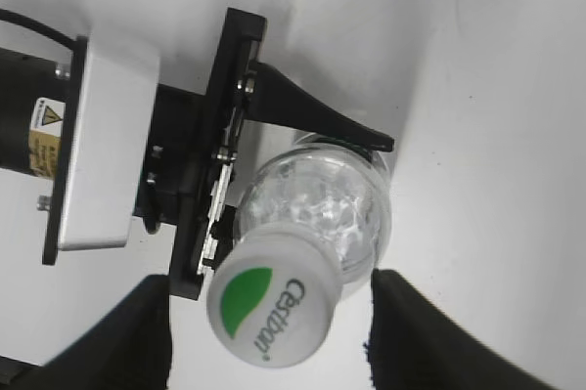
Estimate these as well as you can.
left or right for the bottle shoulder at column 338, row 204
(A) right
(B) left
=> A
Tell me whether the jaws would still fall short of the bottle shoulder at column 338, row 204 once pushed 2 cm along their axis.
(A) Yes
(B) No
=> A
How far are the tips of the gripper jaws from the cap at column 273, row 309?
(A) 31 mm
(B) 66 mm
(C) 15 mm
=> C
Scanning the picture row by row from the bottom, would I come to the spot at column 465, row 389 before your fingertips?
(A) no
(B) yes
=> B
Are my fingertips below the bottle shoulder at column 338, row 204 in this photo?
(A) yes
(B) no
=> A
